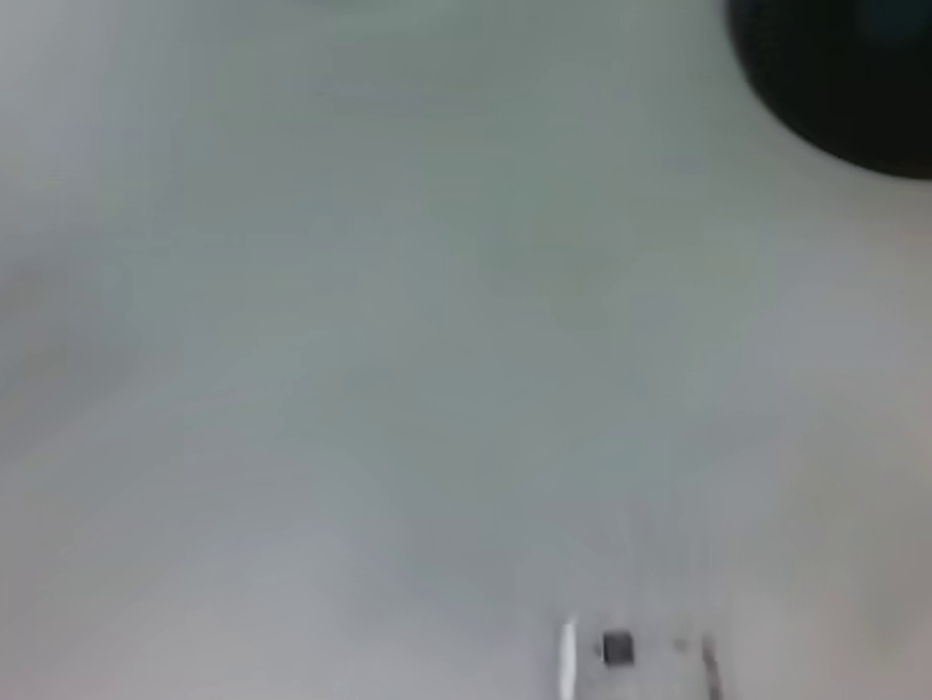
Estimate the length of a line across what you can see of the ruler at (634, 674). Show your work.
Real size ≈ 2.9 cm
Endpoints: (561, 674), (724, 674)
Size in the image = 724 − 561 = 163 px
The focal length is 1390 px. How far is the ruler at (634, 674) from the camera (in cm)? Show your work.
Depth = focal length × real size ÷ size in the image = 1390 × 2.9 ÷ 163 = 24.7 cm
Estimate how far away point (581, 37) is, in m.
0.30
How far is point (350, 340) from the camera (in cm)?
27.8
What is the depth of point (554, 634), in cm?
25.2
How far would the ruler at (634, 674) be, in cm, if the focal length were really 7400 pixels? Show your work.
Depth = focal length × real size ÷ size in the image = 7400 × 2.9 ÷ 163 = 131.7 cm
